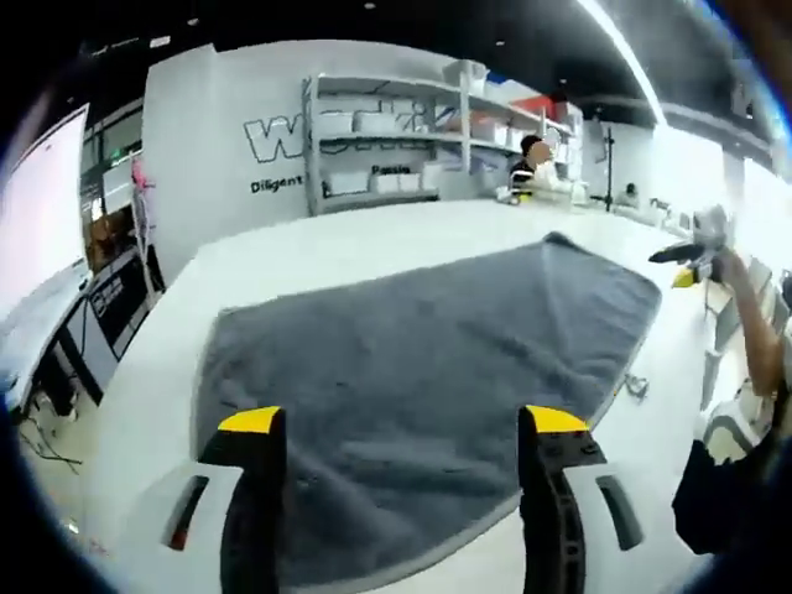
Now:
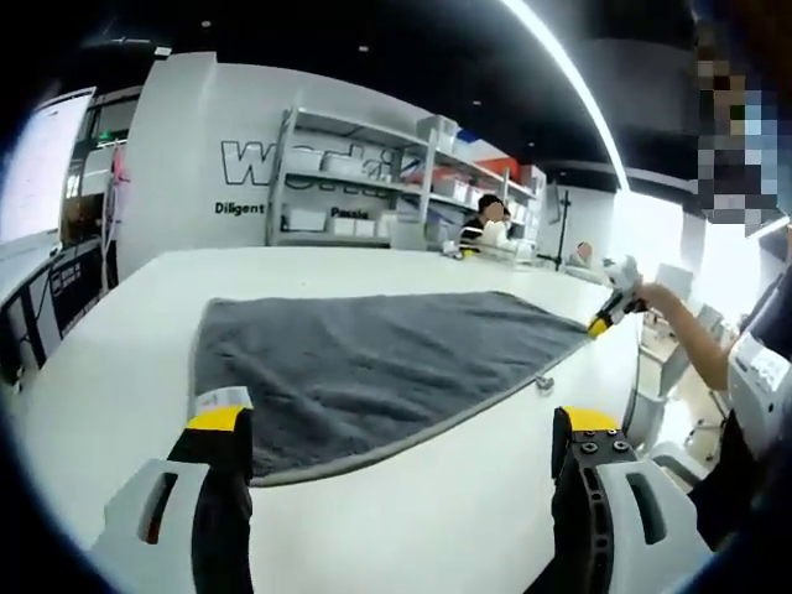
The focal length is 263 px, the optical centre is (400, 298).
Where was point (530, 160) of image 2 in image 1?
[564, 97]
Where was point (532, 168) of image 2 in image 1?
[567, 105]
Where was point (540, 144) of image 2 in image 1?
[572, 80]
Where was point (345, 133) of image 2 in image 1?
[371, 90]
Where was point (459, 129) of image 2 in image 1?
[488, 71]
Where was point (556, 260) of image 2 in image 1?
[606, 200]
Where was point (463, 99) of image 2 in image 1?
[486, 40]
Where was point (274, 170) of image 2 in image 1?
[305, 140]
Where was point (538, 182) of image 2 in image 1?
[576, 119]
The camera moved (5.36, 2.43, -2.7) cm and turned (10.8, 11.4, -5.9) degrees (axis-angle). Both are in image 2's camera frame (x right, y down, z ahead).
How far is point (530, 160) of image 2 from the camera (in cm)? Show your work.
Same point in image 1: (564, 97)
Lens distortion: too large to triangulate
Depth ≈ 449.5 cm
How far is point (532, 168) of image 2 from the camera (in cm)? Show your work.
Same point in image 1: (567, 105)
Lens distortion: too large to triangulate
Depth ≈ 459.7 cm
